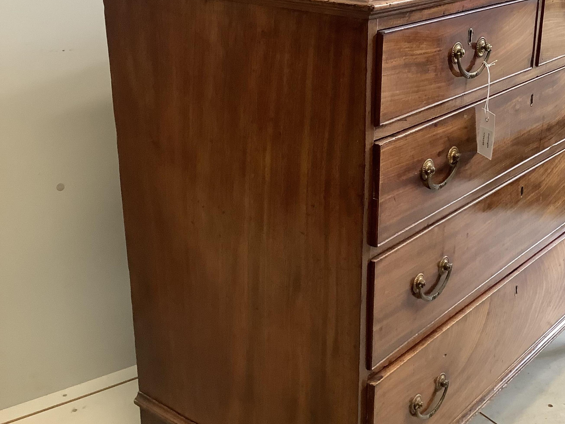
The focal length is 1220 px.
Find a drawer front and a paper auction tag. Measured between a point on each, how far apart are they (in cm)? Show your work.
Drawer front: pixel (476, 348), depth ~ 212.6 cm
Paper auction tag: pixel (484, 124), depth ~ 193.3 cm
Difference across the image ~ 38.1 cm
Depth difference = 212.6 - 193.3 = 19.3 cm
Straight-line distance = sqrt(difference across the image**2 + depth difference**2) = sqrt(38.1**2 + 19.3**2) = 42.7 cm
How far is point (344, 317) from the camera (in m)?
1.820
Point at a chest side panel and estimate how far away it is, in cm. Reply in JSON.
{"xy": [246, 219], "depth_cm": 190.1}
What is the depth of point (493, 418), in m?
2.430
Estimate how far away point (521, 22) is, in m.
1.981
